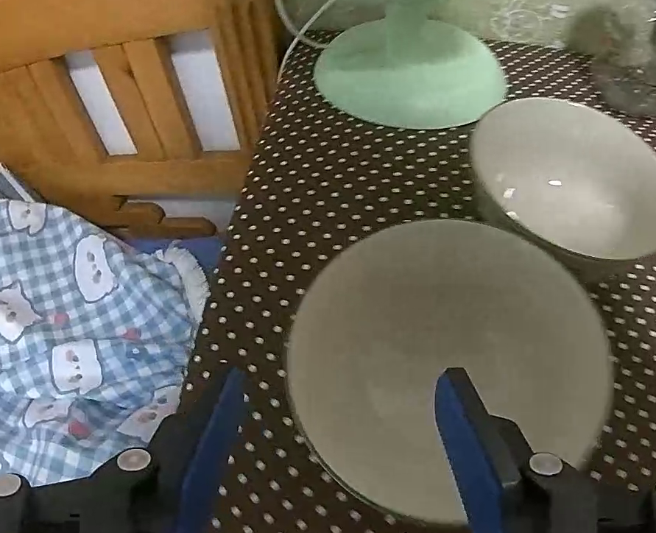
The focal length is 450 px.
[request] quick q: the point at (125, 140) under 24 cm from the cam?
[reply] No.
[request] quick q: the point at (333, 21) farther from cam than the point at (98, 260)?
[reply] No.
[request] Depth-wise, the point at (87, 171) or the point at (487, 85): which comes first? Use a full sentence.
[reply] In the depth comparison of the point at (87, 171) and the point at (487, 85), the closer one is the point at (487, 85).
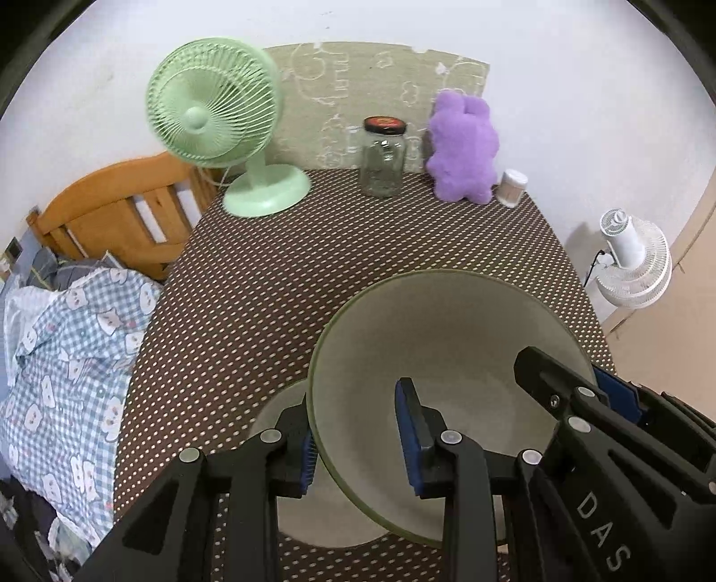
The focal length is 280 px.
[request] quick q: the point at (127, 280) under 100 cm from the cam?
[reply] Yes.
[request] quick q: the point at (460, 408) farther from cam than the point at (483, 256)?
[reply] No.
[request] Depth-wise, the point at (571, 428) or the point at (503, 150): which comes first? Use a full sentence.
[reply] In the depth comparison of the point at (571, 428) and the point at (503, 150), the closer one is the point at (571, 428).
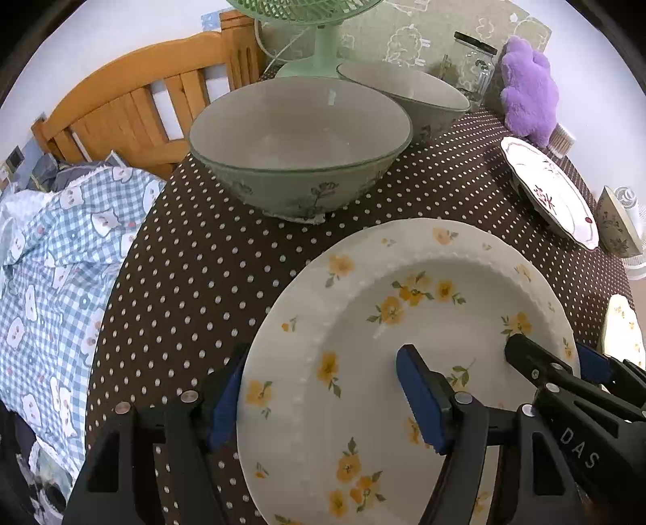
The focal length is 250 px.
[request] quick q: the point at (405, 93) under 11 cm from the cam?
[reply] No.
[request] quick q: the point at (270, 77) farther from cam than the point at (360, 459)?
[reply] Yes.
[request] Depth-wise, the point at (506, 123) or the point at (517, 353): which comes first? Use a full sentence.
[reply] In the depth comparison of the point at (506, 123) and the point at (517, 353), the closer one is the point at (517, 353).
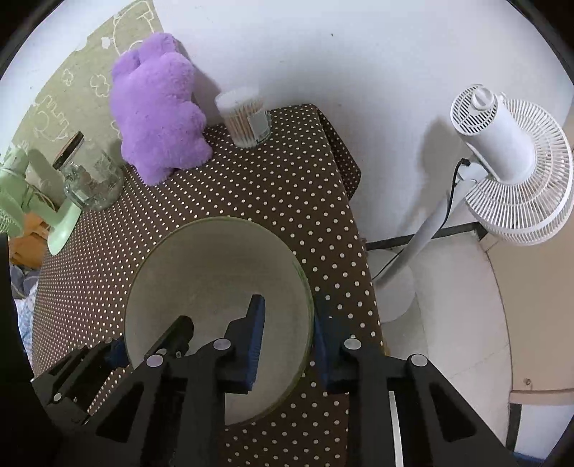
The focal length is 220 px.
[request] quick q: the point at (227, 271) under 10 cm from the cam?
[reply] No.
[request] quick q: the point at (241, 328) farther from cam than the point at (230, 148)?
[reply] No.
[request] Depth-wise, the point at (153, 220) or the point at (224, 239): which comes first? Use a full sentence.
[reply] In the depth comparison of the point at (153, 220) and the point at (224, 239), the closer one is the point at (224, 239).
